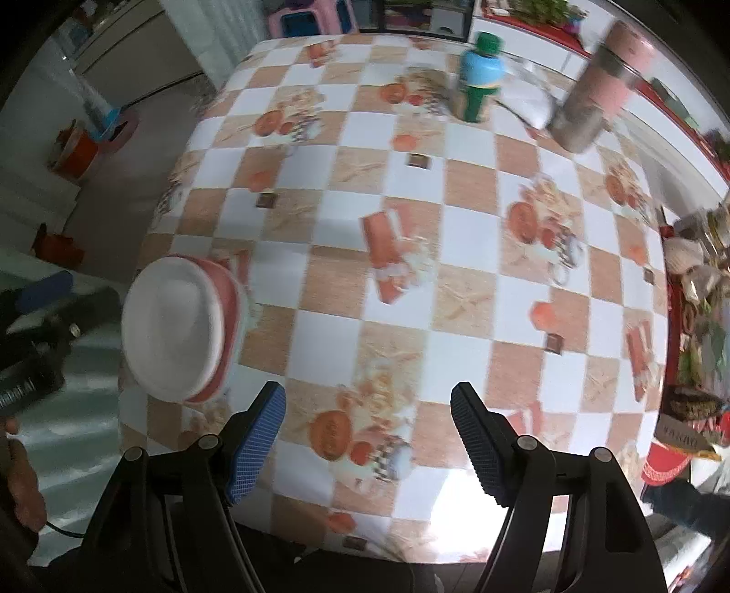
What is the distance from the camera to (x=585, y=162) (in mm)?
263

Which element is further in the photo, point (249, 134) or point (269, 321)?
point (249, 134)

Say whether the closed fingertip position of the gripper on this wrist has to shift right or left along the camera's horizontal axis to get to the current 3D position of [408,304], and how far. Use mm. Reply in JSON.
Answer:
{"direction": "right", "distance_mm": 36}

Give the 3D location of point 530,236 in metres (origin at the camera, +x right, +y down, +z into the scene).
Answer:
(0.172, -0.079, 0.254)

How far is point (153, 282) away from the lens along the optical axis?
204 millimetres

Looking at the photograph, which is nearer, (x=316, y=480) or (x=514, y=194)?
(x=316, y=480)

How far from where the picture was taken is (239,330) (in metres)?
0.23

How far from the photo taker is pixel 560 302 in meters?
0.24

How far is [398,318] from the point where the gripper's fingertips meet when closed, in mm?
130

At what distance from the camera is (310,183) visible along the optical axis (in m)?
0.28

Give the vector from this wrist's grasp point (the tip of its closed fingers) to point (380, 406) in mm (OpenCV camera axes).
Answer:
(10, 49, 114)

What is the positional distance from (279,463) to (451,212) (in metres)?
0.30

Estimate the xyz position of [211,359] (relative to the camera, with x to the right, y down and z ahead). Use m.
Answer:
(-0.126, 0.038, 0.199)

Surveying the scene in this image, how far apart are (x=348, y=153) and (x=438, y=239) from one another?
0.460 ft

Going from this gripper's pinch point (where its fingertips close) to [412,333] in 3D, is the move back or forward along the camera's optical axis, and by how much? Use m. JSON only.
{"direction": "forward", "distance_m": 0.121}

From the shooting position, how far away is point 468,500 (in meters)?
0.22

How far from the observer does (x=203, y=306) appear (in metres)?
0.20

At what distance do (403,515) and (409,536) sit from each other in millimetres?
31

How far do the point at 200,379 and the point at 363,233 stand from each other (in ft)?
0.65

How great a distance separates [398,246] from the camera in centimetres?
26.1

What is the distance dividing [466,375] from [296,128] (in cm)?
34.2

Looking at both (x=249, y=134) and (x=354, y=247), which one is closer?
(x=354, y=247)

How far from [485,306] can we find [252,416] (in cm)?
22.5

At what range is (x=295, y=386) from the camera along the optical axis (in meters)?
0.25

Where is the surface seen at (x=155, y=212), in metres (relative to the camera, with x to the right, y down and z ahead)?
(-0.284, -0.133, 0.281)
